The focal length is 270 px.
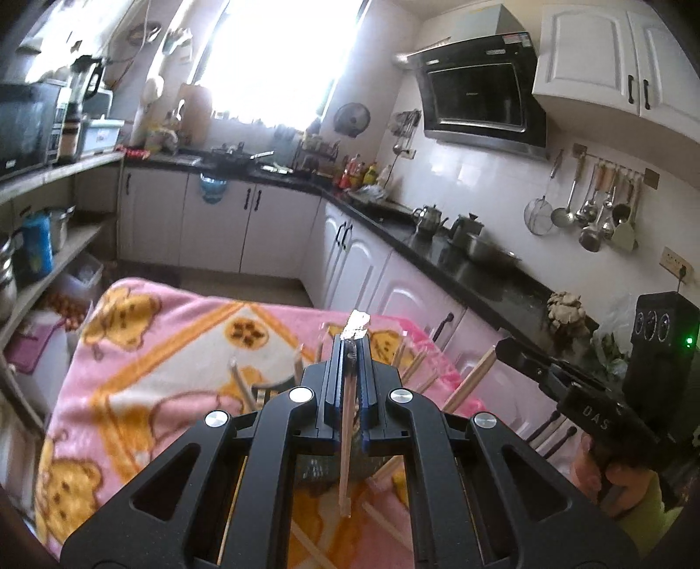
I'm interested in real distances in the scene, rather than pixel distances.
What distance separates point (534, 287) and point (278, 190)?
55.67 inches

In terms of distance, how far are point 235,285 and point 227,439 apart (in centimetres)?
165.4

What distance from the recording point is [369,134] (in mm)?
2006

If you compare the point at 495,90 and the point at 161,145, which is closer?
the point at 495,90

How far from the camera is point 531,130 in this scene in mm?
834

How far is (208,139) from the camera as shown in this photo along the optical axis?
159.2 cm

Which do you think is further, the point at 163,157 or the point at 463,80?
the point at 163,157

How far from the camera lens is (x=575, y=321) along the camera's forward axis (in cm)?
53.2

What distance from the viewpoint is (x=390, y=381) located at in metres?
0.088

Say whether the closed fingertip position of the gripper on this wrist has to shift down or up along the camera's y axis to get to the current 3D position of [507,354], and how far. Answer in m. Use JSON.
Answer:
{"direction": "down", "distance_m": 0.020}

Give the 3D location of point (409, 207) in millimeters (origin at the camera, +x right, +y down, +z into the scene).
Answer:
(404, -482, 1736)

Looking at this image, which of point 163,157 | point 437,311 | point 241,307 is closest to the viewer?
point 241,307

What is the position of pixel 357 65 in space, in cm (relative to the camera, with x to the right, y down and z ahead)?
(6.4, -174.6, 169.6)

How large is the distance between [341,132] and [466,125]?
1.075 metres

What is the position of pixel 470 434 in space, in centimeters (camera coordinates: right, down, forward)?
(3.4, 4.4, 6.1)

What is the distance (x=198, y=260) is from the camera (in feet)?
4.856

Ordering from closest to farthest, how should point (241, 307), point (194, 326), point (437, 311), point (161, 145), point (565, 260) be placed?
point (194, 326) → point (241, 307) → point (437, 311) → point (565, 260) → point (161, 145)

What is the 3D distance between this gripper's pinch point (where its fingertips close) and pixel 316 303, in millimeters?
1443

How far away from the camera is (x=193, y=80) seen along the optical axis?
53.00 inches

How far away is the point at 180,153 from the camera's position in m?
1.456

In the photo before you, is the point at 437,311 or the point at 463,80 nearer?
the point at 437,311

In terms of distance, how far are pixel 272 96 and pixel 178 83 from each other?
29.93 inches

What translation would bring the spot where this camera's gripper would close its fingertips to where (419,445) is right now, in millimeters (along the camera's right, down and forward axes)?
(18, 7, -74)

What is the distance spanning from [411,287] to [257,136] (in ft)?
5.442

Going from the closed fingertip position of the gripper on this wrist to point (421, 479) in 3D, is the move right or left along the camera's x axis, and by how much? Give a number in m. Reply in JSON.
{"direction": "right", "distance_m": 0.016}

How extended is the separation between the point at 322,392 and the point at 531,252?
1198 millimetres

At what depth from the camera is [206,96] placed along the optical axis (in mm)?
1398
